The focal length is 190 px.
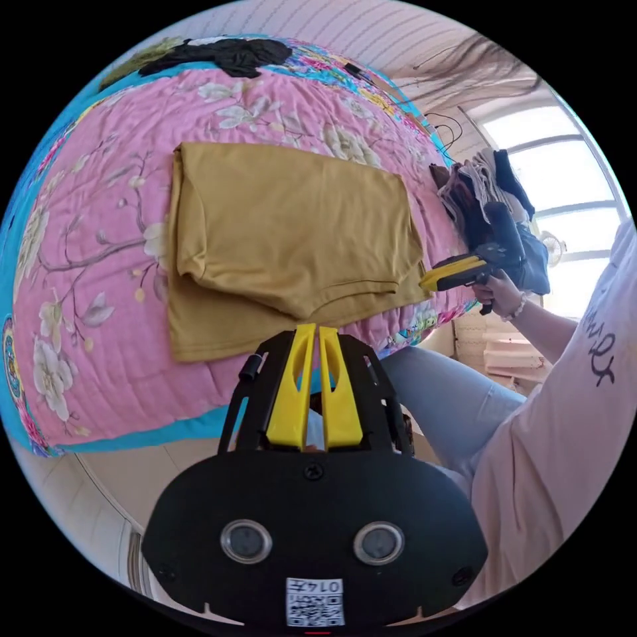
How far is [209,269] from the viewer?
199 mm

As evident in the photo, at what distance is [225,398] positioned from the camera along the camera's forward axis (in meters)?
0.222

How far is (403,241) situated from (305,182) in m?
0.233

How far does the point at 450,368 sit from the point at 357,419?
18.68 inches

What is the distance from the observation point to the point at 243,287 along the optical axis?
21.5cm

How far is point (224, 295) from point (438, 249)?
548 mm

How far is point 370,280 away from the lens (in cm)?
31.8

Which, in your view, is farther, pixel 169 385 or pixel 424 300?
pixel 424 300

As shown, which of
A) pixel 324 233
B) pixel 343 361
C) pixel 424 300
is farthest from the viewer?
pixel 424 300

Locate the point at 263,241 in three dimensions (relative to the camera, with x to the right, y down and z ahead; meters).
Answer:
(-0.078, -0.114, 0.233)

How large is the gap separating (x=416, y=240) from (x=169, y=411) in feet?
1.823

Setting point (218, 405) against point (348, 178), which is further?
point (348, 178)

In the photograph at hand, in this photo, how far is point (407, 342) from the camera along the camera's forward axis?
0.444 m

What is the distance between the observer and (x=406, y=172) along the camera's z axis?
42.0 centimetres

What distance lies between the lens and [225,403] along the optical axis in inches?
8.83

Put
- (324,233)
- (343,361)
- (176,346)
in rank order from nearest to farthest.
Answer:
(343,361)
(176,346)
(324,233)

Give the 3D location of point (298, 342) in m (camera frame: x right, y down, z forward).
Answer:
(-0.012, 0.010, 0.104)

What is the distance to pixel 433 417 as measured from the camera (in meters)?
0.367

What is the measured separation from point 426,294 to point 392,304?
12.4 centimetres

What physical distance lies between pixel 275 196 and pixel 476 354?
206.9 cm

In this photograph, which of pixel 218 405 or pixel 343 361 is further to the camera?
pixel 218 405

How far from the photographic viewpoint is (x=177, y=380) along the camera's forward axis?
0.185 m

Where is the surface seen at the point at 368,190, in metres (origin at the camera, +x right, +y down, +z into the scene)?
(0.102, -0.283, 0.327)
